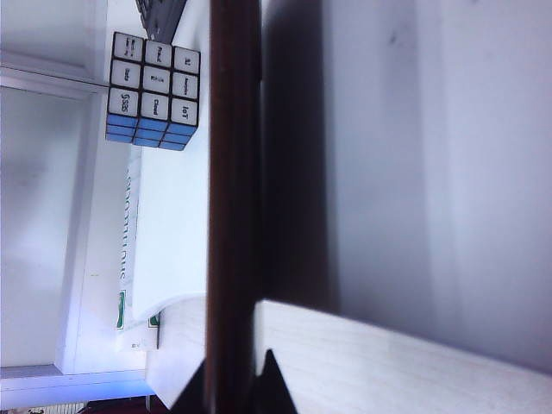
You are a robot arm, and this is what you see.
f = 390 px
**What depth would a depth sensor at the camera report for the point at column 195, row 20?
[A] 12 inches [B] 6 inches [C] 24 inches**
[A] 12 inches

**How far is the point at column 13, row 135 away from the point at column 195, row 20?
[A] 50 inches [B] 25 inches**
[B] 25 inches

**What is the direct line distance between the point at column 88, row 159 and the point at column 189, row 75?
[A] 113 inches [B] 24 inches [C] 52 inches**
[B] 24 inches

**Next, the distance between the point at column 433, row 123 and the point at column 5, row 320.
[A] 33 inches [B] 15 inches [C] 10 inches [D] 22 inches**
[A] 33 inches

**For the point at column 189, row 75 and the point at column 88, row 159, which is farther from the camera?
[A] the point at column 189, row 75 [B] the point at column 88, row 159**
[B] the point at column 88, row 159

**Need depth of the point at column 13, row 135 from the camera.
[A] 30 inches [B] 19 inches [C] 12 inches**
[A] 30 inches

